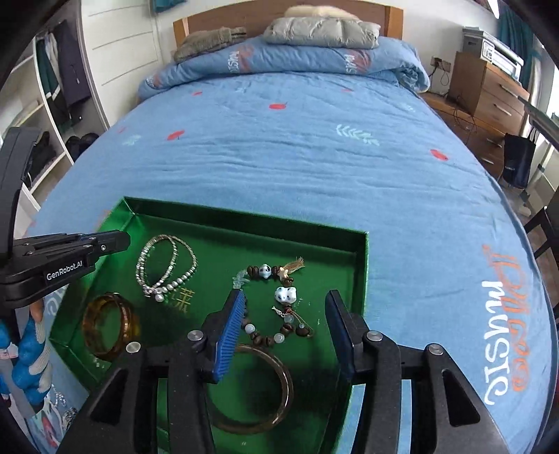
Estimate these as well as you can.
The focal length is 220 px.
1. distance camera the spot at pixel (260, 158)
31 cm
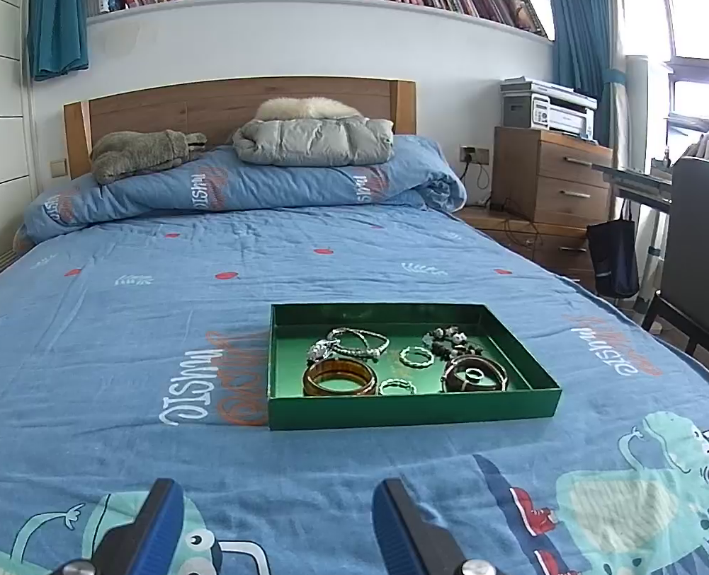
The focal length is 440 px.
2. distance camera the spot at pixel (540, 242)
185 cm
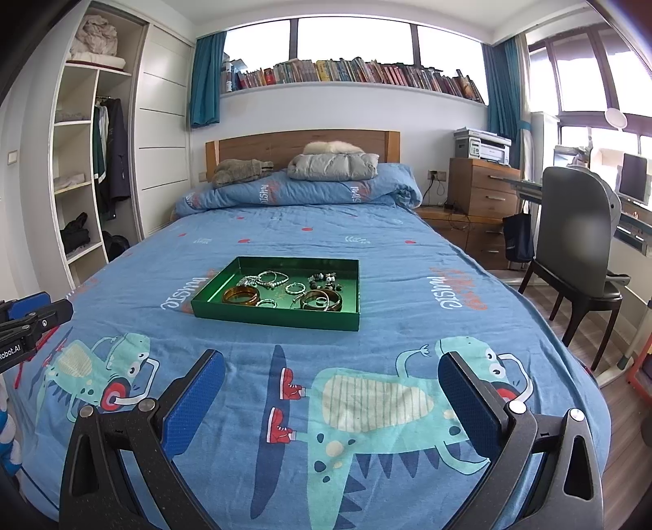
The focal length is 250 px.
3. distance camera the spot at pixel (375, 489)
18 cm
